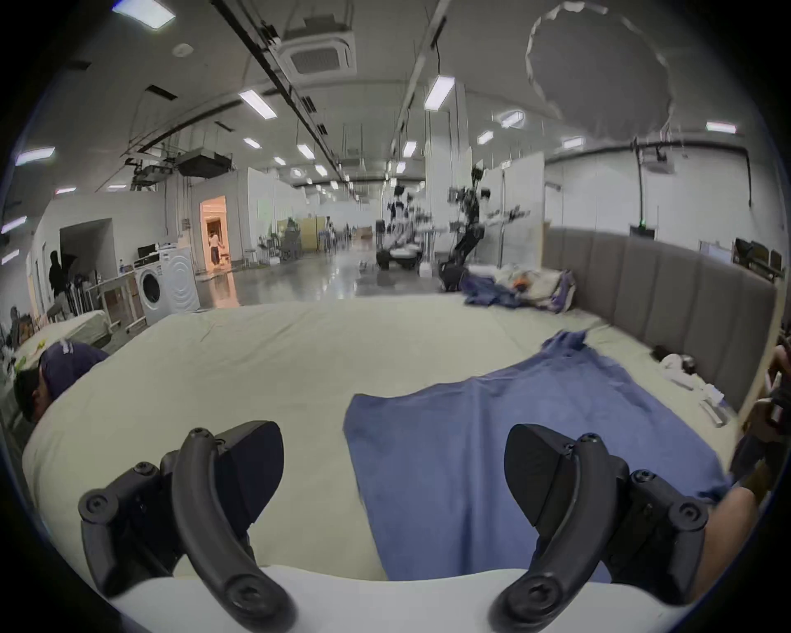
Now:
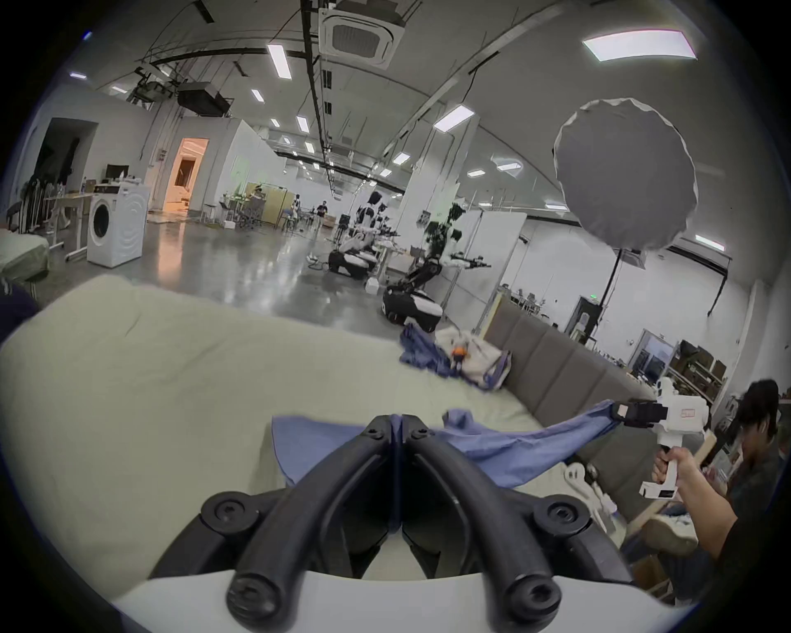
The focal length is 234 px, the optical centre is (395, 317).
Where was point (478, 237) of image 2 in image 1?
[508, 195]
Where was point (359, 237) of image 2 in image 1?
[397, 231]
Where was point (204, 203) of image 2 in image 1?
[244, 251]
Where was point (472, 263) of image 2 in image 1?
[511, 216]
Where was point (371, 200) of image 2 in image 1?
[396, 193]
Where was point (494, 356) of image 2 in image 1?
[555, 278]
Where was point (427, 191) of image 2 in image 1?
[446, 169]
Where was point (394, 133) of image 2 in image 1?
[392, 129]
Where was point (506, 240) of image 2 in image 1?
[535, 185]
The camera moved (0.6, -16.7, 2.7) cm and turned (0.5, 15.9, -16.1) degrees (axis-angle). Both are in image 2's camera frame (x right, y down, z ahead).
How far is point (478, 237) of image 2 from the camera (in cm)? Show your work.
Match in image 1: (508, 195)
Lens distortion: too large to triangulate
Depth by eye ≈ 317.0 cm
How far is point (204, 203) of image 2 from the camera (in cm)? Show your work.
Match in image 1: (244, 251)
Lens distortion: too large to triangulate
Depth by eye ≈ 425.3 cm
